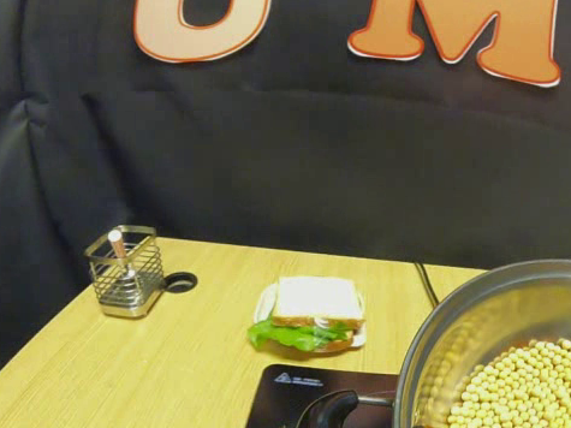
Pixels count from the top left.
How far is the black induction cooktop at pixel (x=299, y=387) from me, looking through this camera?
Depth: 29.8 centimetres.
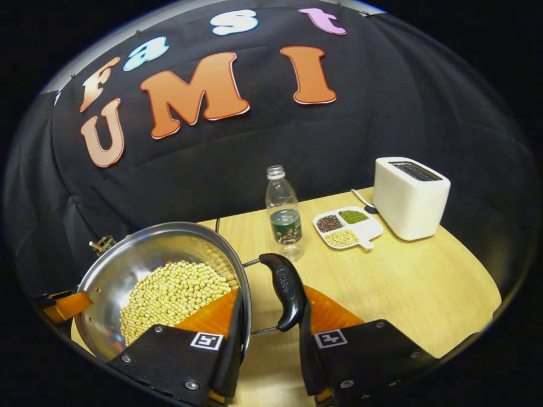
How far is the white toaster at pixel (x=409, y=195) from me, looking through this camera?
Depth: 28.1 centimetres.
